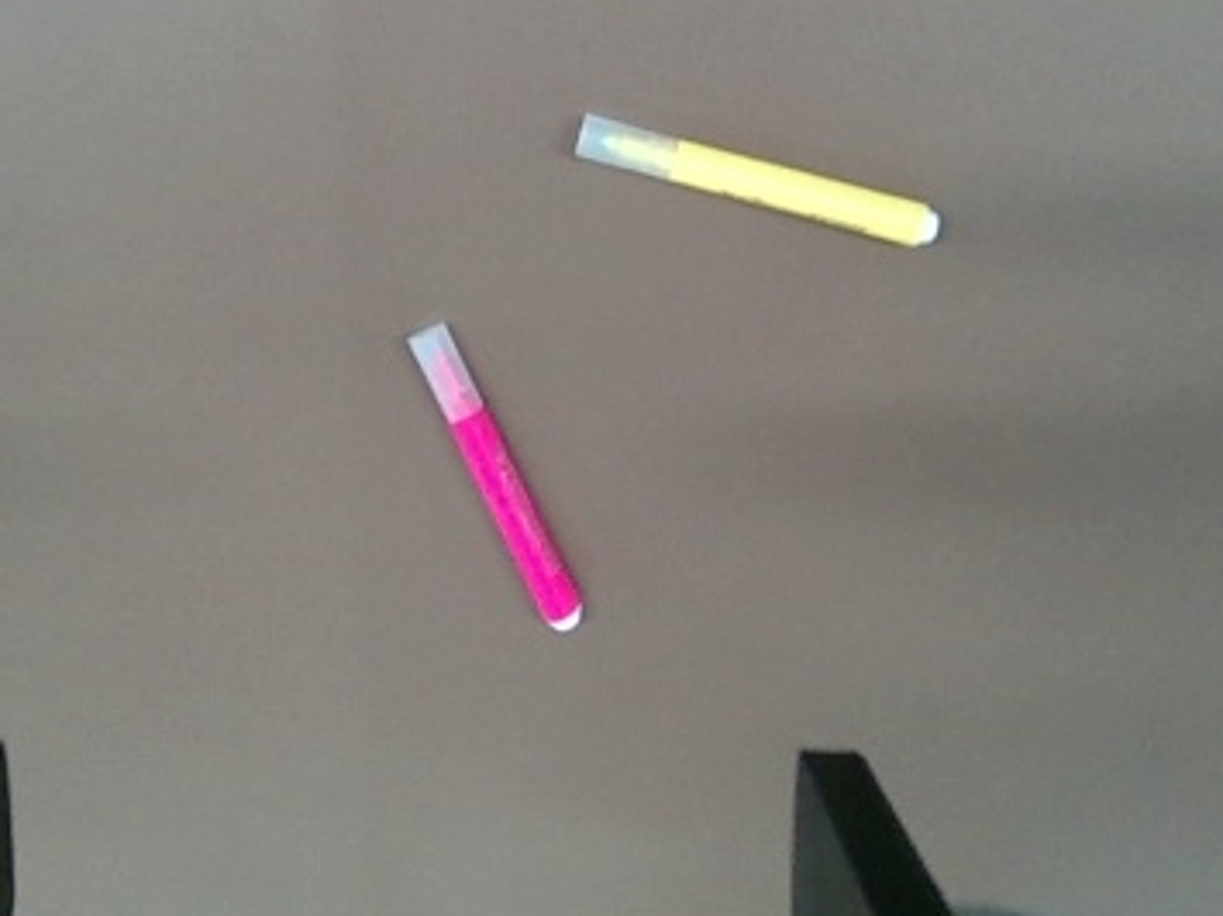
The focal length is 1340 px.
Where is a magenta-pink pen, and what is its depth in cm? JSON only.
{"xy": [439, 359], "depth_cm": 50.5}
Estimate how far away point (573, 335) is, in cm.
50.2
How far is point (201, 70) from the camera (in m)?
0.485
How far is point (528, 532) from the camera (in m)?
0.518
